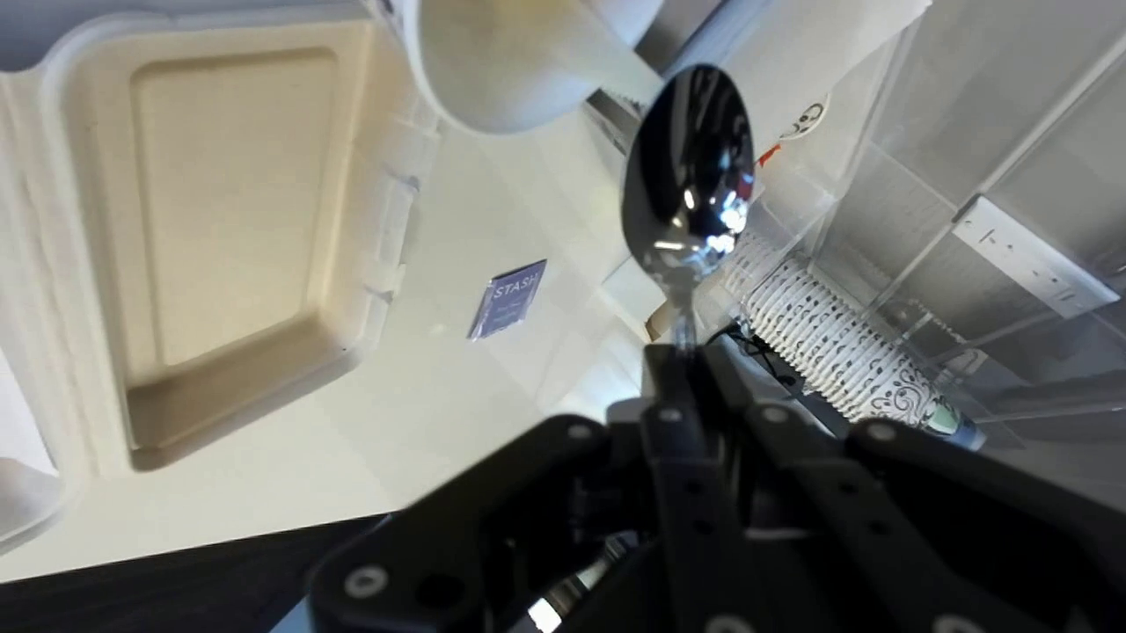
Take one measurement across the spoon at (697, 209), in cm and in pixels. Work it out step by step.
Actual size ≈ 3.1 cm
Opposite edges: (623, 196), (746, 219)
Size in the image = √((746 − 623)² + (219 − 196)²) = 125 px
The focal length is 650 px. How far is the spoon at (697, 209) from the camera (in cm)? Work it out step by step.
Depth = focal length × actual size / size in the image = 650 × 3.1 / 125 = 16.1 cm
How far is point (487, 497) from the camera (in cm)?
10.0
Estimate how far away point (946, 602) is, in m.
0.07
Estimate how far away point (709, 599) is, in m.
0.07
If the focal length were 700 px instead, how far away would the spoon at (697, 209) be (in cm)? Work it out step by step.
Depth = focal length × actual size / size in the image = 700 × 3.1 / 125 = 17.4 cm
